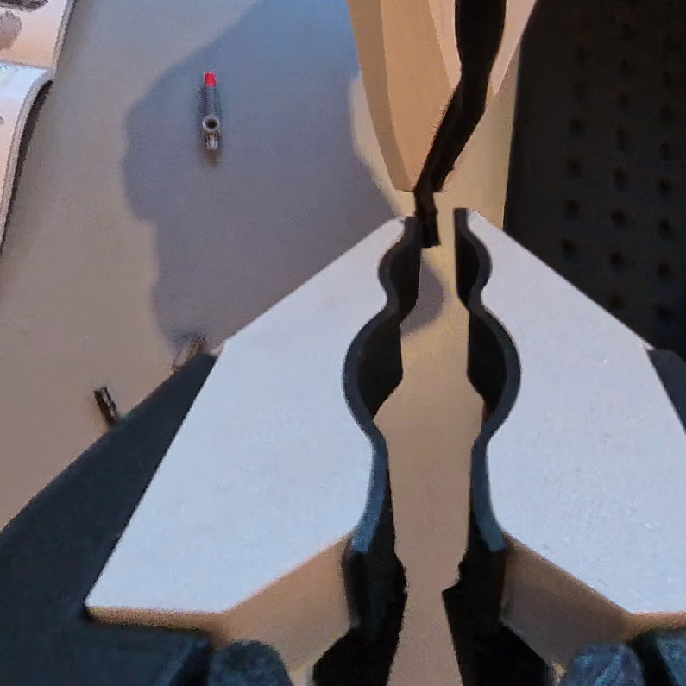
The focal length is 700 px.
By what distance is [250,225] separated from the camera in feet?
1.039

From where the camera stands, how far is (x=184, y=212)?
1.036 feet

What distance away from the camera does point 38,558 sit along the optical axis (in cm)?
7.7

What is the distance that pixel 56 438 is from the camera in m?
0.294

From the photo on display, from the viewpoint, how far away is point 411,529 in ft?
0.969

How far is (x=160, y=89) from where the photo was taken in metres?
0.327

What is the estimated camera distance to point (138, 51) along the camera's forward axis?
33.0 centimetres

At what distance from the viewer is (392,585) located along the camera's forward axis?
28.8 centimetres
